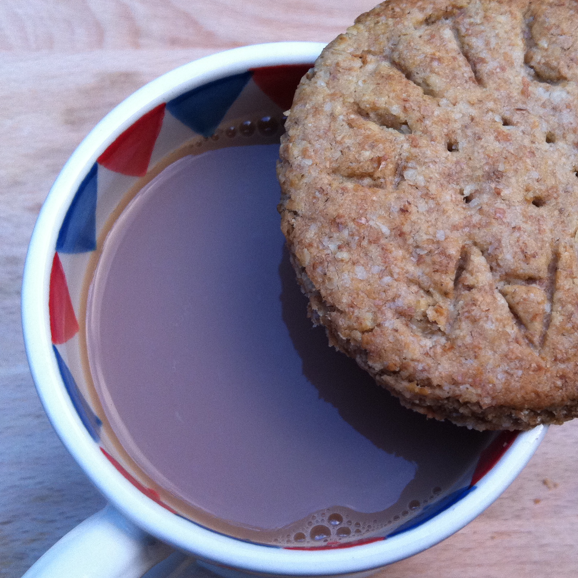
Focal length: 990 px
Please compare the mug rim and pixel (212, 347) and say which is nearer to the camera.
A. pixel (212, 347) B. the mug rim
B.
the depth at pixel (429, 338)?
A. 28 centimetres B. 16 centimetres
B.
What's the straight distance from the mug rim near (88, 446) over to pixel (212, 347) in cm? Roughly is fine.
4 centimetres
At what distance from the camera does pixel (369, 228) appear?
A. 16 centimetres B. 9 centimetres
A.
